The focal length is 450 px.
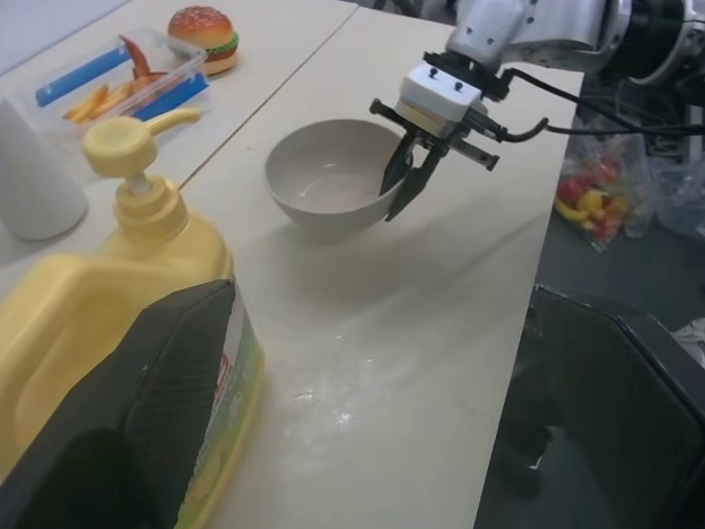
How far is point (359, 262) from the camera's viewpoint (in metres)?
0.421

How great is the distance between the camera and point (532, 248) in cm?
42.9

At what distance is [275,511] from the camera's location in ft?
0.946

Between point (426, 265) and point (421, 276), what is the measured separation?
1.4 cm

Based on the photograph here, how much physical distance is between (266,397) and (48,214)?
28.0cm

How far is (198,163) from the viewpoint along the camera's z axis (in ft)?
1.681

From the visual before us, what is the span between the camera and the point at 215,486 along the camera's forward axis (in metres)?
0.259

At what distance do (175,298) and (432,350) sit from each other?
12.17 inches

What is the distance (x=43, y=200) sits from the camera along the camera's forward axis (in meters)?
0.411

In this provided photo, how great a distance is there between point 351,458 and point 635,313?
0.275 m

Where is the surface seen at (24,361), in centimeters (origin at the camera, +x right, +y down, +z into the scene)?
(-10.8, 3.2, 14.5)

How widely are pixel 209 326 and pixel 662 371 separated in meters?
0.075

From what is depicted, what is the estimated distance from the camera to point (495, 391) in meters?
0.346

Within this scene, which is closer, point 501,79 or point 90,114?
point 501,79

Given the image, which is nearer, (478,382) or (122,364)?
(122,364)

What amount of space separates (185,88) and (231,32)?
0.148 meters

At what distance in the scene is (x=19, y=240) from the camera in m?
0.440

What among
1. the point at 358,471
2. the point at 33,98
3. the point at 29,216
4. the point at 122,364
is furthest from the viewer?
the point at 33,98

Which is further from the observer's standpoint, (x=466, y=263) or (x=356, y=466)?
(x=466, y=263)

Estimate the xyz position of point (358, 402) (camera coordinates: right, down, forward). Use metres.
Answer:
(0.005, 0.106, 0.340)

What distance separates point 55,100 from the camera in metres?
0.539

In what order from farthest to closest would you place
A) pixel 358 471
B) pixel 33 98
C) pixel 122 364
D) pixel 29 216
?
1. pixel 33 98
2. pixel 29 216
3. pixel 358 471
4. pixel 122 364

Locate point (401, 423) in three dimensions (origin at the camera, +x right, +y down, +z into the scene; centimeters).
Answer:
(3.7, 11.9, 33.2)
